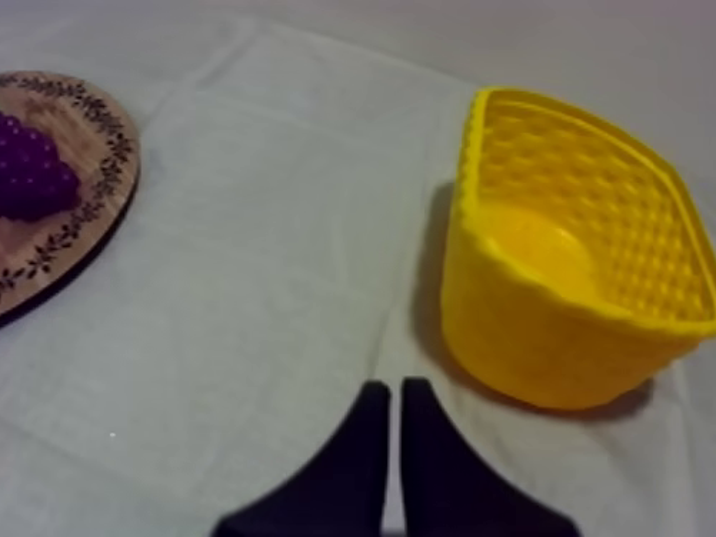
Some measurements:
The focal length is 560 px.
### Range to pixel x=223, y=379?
11.5 inches

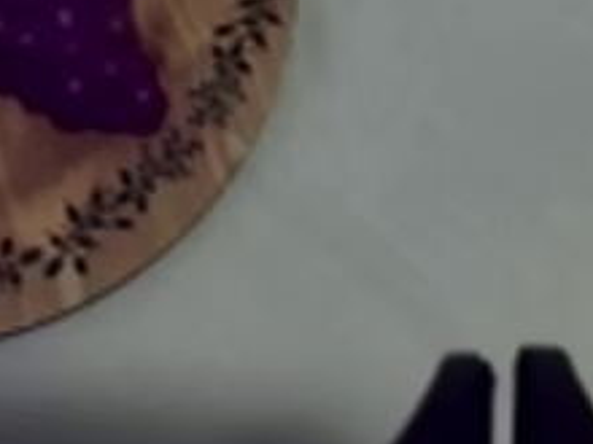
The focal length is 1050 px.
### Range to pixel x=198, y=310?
15.0 inches

